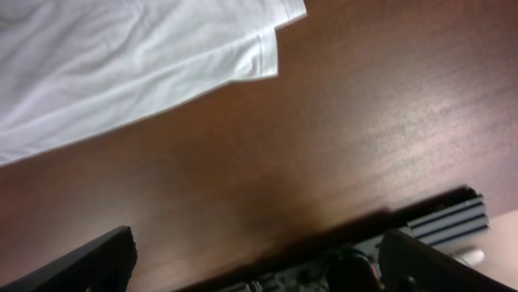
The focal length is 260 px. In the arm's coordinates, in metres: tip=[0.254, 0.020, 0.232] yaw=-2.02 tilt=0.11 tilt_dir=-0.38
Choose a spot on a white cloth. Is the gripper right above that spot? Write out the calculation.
White cloth: pixel (107, 61)
Spot straight below the gripper: (259, 111)
Offset right in the image ≈ -0.179 m
Offset up in the image ≈ 0.059 m
Image right, in the arm's axes = (cos(yaw), sin(yaw)) = (cos(-2.02), sin(-2.02)) = (-0.434, -0.901)
Image up, in the arm's axes = (-sin(yaw), cos(yaw)) = (0.901, -0.434)
Move = offset right × image right + offset up × image up = -0.179 × (-0.434, -0.901) + 0.059 × (0.901, -0.434) = (0.131, 0.136) m
New position = tip + move = (0.254, 0.020) + (0.131, 0.136) = (0.385, 0.156) m
Length of the move = √(0.131² + 0.136²) = 0.189 m
Lined up (within 0.02 m)? 0.189 ≥ 0.02, so no
